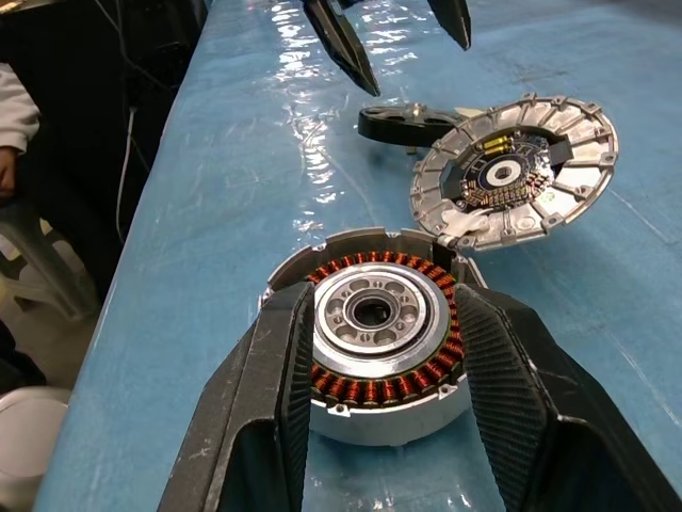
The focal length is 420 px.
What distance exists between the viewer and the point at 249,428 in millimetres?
61

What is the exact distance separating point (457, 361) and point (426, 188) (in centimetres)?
9.5

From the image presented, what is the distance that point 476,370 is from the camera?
3.66 inches

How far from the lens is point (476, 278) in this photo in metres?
0.168

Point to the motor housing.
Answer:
(380,341)

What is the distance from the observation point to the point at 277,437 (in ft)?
0.206

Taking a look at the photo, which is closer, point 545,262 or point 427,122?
point 545,262

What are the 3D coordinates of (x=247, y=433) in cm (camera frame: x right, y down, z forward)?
(-1.3, 2.6, 6.1)

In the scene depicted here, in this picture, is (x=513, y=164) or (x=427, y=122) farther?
(x=427, y=122)

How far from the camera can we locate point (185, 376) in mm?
195

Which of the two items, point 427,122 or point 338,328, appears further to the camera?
point 427,122

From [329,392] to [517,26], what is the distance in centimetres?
50.9

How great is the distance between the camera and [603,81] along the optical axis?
350 millimetres

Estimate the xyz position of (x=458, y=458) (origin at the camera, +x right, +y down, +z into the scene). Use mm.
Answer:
(43, 71, 148)

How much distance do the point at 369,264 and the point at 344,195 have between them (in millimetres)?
105

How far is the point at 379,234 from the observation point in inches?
7.75

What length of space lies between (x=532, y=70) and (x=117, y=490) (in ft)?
1.422

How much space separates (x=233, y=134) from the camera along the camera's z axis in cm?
38.8
